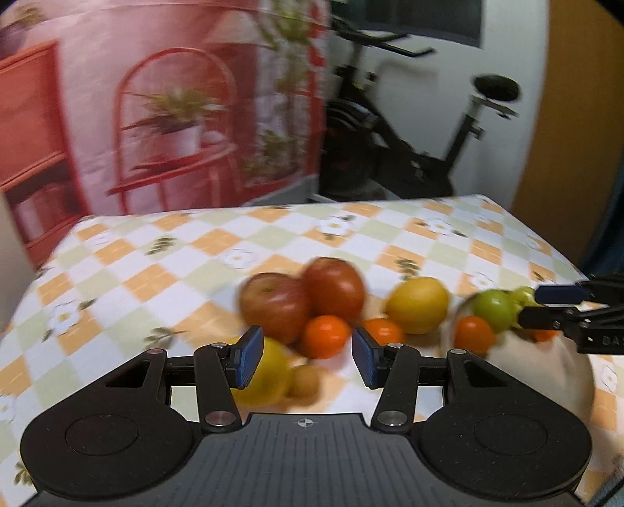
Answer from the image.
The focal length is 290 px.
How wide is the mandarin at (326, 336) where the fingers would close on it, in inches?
Something like 1.4 inches.
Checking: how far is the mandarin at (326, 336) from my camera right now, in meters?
It's about 0.231 meters away.
